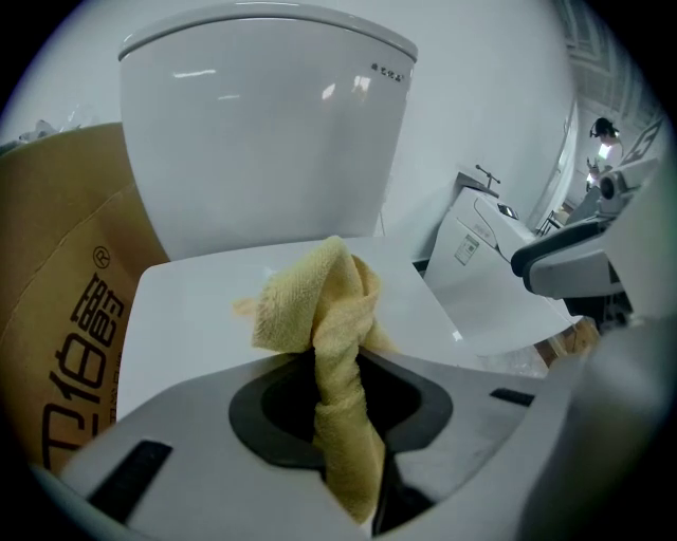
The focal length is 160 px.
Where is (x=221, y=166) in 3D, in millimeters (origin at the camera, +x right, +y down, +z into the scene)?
(-129, -117, 137)

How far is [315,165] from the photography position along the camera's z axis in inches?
6.89

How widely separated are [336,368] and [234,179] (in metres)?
0.21

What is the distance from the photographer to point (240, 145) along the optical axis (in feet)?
0.43

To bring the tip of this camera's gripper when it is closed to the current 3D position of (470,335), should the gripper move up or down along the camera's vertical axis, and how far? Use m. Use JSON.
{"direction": "down", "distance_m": 0.232}

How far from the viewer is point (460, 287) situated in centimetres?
54.6

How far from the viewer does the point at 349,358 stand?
0.297 feet

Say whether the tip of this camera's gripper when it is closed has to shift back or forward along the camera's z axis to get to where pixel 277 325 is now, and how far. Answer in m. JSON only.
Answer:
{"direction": "back", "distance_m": 0.028}

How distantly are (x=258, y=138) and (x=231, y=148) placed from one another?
0.104 feet

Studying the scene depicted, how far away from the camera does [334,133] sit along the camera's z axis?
155 millimetres

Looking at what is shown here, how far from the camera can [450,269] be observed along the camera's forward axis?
58.2 cm

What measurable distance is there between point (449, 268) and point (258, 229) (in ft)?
2.27

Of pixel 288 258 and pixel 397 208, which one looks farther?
pixel 397 208

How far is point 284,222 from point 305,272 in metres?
0.15

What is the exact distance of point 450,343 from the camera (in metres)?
0.15

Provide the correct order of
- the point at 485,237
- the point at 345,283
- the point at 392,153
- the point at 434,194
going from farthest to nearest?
the point at 434,194 > the point at 485,237 > the point at 392,153 > the point at 345,283

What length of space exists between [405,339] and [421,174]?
1.867 feet

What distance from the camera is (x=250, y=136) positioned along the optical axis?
128mm

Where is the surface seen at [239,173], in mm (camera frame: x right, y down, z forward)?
(-112, -111, 150)

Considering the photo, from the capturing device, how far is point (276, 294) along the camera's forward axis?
0.08 m

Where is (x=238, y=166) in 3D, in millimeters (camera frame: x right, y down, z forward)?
(-111, -117, 145)

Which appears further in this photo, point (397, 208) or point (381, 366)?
point (397, 208)

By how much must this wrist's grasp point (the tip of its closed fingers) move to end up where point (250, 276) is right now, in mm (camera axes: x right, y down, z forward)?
(-100, -47, 47)

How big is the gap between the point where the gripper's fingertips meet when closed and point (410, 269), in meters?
0.14

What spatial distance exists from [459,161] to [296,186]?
27.42 inches

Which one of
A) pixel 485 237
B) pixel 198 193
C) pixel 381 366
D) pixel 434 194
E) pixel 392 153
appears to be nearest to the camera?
pixel 381 366

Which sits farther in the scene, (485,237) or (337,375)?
(485,237)
